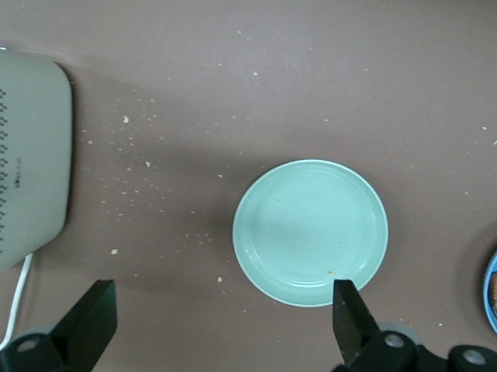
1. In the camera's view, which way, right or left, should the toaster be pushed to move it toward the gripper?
Right.
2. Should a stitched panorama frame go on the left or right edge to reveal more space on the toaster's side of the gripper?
Left.
